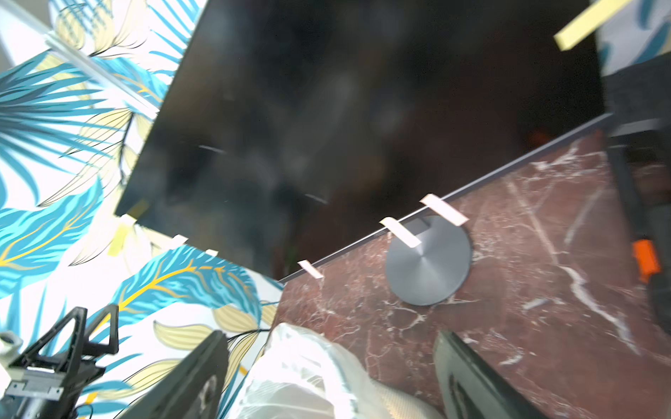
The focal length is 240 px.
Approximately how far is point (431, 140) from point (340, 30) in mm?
149

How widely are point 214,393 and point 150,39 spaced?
83.7 centimetres

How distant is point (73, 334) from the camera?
31.7 centimetres

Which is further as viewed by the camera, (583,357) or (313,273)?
(313,273)

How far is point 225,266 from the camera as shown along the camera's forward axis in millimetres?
845

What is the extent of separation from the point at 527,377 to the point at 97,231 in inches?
38.20

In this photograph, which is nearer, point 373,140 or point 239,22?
point 239,22

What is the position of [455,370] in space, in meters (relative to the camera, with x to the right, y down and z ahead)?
(0.041, 0.051, 0.083)

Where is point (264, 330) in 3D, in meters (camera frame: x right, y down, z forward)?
(-0.267, 0.423, 0.892)

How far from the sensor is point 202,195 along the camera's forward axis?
0.37 metres

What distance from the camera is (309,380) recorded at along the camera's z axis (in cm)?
33.8

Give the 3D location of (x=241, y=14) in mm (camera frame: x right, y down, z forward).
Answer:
(-80, -153, 197)

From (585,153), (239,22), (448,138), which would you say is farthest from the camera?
(585,153)

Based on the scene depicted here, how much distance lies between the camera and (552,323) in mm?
350

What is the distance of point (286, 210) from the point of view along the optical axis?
390mm

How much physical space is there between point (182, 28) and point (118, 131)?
0.38 meters

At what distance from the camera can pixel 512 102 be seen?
243mm

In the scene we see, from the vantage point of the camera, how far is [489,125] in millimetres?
263

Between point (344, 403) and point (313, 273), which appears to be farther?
point (313, 273)

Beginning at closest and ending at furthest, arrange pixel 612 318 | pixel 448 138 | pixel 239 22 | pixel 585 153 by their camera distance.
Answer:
pixel 239 22 → pixel 448 138 → pixel 612 318 → pixel 585 153

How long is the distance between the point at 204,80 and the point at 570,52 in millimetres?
338

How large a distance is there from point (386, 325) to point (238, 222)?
0.37m

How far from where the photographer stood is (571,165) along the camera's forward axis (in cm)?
43.1
